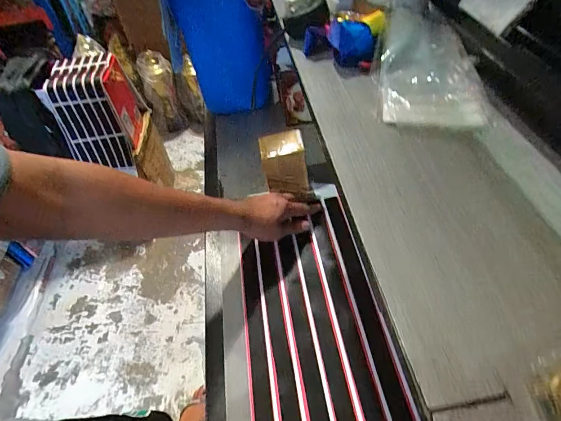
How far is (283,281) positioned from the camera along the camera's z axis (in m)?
0.58

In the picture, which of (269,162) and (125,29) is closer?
(269,162)

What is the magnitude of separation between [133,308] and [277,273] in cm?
113.8

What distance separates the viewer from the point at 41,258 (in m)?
1.69

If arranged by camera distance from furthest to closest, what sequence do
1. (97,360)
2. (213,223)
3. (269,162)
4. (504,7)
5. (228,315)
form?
1. (97,360)
2. (269,162)
3. (228,315)
4. (213,223)
5. (504,7)

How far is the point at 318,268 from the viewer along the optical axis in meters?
0.60

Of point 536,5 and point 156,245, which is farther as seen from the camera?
point 156,245

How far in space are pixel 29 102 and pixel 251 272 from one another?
1.41 meters

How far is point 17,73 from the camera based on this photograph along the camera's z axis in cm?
140.0

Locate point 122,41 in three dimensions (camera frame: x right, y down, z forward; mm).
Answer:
(-1114, -1191, 2440)

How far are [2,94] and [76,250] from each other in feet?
2.49

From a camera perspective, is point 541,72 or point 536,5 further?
point 541,72

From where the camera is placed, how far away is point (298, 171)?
0.66 m

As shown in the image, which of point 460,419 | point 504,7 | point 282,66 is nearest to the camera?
point 460,419

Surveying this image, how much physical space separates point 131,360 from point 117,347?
0.313 ft

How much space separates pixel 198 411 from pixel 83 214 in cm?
99.0

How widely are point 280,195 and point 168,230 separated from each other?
0.21 meters

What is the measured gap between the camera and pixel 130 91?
181.0 cm

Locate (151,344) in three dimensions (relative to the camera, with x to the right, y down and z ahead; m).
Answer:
(-0.499, 0.520, 1.358)

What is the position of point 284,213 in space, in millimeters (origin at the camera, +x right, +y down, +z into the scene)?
(7, 5, 597)

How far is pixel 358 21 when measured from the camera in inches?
17.56

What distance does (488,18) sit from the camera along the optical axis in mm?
390

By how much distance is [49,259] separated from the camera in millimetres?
1699
